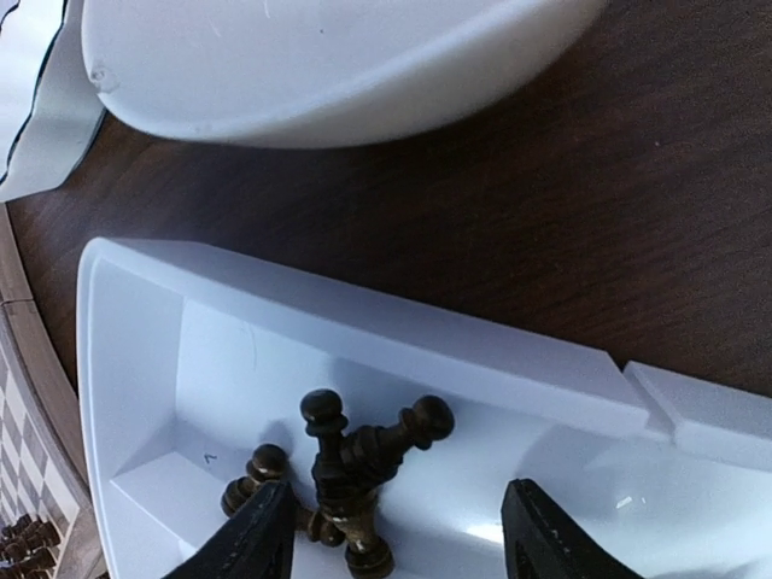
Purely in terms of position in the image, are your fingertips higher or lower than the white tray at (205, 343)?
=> In the image, the fingertips appear lower than the white tray at (205, 343).
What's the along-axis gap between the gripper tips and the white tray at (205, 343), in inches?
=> About 1.7 in along the axis.
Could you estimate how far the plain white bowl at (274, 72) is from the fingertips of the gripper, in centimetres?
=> That's about 11.1 cm.
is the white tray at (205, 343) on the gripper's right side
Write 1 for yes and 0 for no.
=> 0
